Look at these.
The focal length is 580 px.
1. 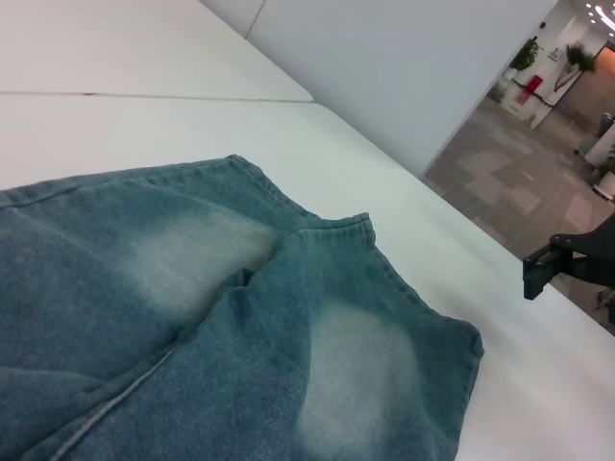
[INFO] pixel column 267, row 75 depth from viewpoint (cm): 90.4
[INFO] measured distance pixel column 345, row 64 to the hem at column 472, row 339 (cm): 56.3
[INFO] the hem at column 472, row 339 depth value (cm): 52.8
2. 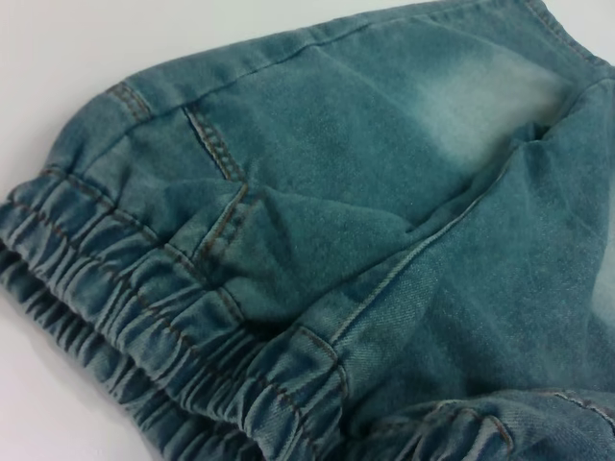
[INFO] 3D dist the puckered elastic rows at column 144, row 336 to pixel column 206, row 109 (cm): 13.3
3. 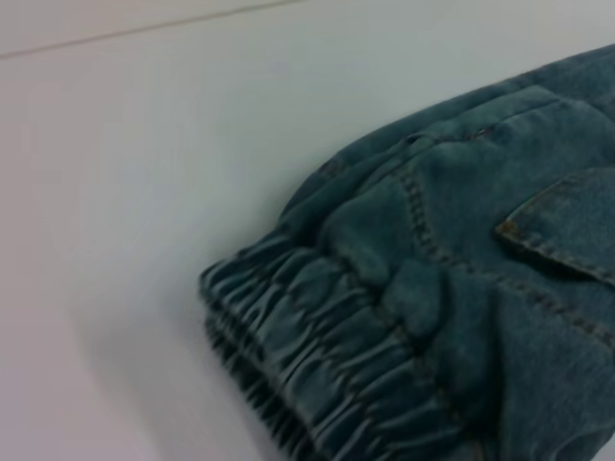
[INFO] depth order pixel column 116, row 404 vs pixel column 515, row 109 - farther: pixel column 515, row 109
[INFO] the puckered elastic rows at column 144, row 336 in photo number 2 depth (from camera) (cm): 21.6
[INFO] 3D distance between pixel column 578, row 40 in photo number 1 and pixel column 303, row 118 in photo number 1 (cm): 587.2
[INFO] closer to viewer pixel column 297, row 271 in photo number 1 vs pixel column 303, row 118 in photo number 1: pixel column 297, row 271 in photo number 1
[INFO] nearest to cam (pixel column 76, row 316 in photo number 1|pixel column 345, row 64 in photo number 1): pixel column 76, row 316 in photo number 1
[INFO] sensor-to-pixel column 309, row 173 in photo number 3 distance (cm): 29.2
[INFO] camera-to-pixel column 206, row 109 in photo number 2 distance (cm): 30.1
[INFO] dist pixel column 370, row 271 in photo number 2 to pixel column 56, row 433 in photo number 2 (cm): 13.5
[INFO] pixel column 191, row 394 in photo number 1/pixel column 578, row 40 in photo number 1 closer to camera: pixel column 191, row 394 in photo number 1
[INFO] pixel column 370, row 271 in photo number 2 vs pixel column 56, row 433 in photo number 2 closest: pixel column 56, row 433 in photo number 2
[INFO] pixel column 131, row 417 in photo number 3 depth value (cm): 21.5
